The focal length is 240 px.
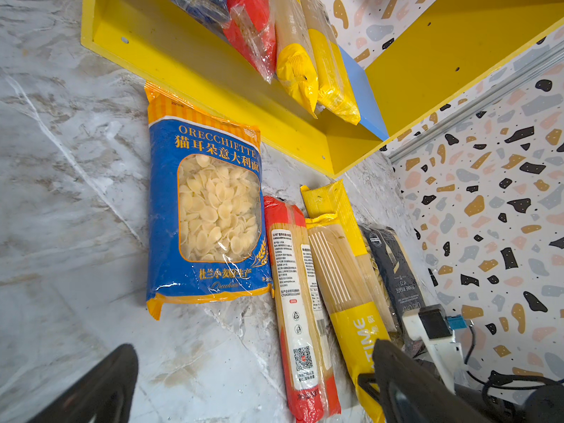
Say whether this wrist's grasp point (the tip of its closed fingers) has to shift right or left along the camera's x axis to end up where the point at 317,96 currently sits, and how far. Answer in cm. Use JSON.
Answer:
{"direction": "right", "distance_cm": 5.4}

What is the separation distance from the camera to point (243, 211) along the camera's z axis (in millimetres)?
314

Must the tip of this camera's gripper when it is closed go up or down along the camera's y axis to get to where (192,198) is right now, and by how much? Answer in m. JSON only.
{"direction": "up", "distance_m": 0.068}

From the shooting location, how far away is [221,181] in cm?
29.9

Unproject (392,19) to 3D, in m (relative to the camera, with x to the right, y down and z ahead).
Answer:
(0.254, -0.420, 0.611)

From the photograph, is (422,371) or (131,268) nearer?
(422,371)

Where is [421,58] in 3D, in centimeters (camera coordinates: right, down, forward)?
(25.7, -26.7, 49.1)

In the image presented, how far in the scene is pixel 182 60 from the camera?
0.386 metres

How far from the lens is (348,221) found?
0.458 meters

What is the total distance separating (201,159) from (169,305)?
0.161m

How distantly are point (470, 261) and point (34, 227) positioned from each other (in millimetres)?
962

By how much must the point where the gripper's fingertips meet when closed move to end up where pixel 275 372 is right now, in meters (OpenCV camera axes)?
(0.002, 0.135, 0.200)

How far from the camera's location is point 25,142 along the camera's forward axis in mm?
209

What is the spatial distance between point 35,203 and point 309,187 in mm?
427

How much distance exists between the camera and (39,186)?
0.202m

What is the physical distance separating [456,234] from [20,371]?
97.5cm

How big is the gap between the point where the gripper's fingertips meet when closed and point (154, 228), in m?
0.190

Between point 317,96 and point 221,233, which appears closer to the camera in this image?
point 221,233

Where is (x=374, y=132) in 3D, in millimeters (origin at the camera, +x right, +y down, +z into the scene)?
(173, -139, 479)

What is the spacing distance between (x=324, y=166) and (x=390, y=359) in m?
0.502

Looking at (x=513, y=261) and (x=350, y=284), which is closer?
(x=350, y=284)

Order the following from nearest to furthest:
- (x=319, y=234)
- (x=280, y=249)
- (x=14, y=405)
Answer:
(x=14, y=405)
(x=280, y=249)
(x=319, y=234)

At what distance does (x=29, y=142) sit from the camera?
0.692ft

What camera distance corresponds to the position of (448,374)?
0.296 metres

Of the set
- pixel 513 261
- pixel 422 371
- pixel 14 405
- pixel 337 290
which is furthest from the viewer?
pixel 513 261

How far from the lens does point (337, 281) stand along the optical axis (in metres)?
0.382

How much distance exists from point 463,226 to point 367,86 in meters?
0.532
